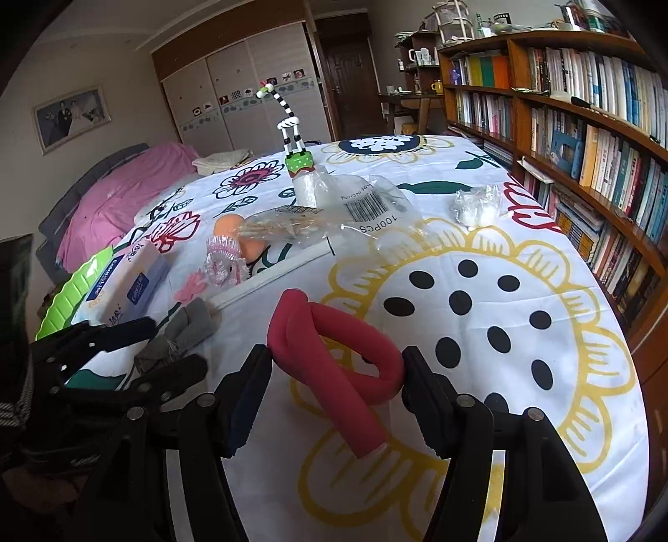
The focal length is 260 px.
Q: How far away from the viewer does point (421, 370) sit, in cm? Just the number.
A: 9.2
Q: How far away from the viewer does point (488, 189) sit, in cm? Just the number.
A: 18.8
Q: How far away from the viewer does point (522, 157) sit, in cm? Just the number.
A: 73.6
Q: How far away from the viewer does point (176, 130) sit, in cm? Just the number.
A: 290.3
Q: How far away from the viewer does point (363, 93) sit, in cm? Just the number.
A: 409.4
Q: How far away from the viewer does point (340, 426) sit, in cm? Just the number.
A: 8.5
